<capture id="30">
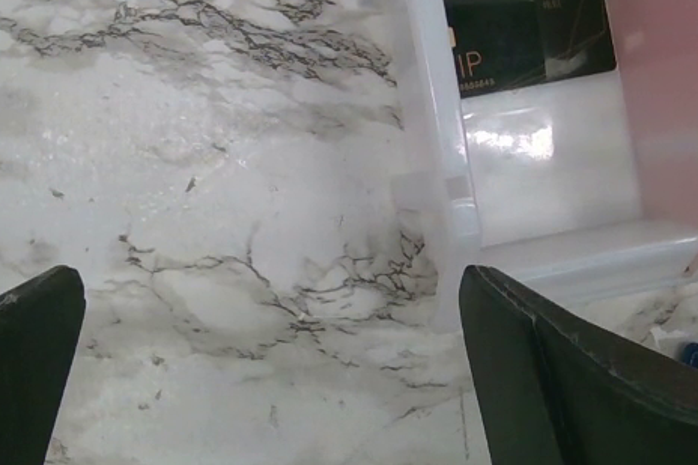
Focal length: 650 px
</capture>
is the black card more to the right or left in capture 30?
right
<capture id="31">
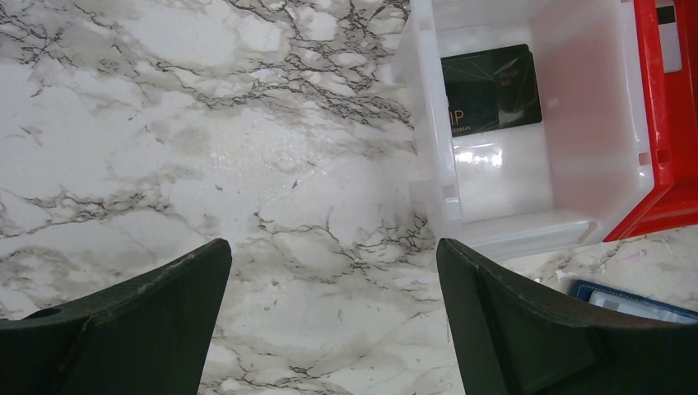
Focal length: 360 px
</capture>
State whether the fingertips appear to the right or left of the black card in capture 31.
left
